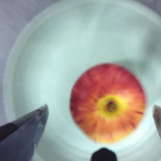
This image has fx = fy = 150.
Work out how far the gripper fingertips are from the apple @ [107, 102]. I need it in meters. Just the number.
0.017
